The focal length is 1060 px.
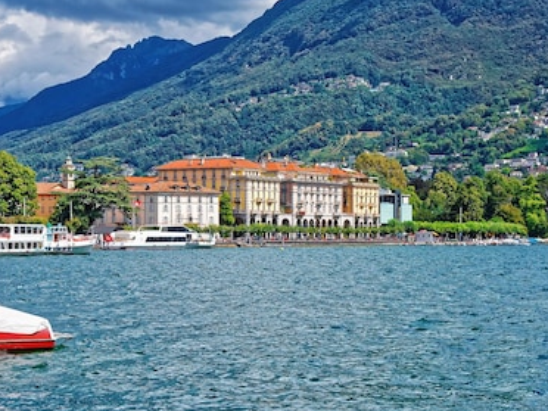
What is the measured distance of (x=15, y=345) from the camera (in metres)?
28.9

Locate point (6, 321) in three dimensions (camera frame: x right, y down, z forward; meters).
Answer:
(-7.26, 3.16, 28.78)

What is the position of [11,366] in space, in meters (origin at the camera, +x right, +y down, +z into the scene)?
(-6.58, 4.02, 26.49)

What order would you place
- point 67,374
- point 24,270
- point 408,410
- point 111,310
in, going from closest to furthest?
point 408,410, point 67,374, point 111,310, point 24,270

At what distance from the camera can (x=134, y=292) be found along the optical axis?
180 ft

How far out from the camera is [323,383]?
2437 centimetres

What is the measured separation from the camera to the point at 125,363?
27.7 meters

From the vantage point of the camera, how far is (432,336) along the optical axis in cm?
3433

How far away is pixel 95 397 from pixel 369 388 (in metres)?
6.10

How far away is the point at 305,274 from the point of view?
2914 inches

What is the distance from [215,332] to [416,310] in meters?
12.4

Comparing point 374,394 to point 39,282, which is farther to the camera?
point 39,282

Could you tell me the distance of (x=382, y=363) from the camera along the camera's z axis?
91.5 feet

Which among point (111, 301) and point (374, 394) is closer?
point (374, 394)

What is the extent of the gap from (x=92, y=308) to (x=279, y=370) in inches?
757

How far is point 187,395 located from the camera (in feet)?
74.5

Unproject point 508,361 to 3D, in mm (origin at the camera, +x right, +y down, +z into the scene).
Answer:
(6256, 4161, 28330)

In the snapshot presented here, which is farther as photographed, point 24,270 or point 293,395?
point 24,270

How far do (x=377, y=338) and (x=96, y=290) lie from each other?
2497cm

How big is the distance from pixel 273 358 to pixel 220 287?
30.0 meters

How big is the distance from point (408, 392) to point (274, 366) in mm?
4777

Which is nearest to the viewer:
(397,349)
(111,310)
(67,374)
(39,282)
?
(67,374)

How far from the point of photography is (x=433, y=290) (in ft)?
189
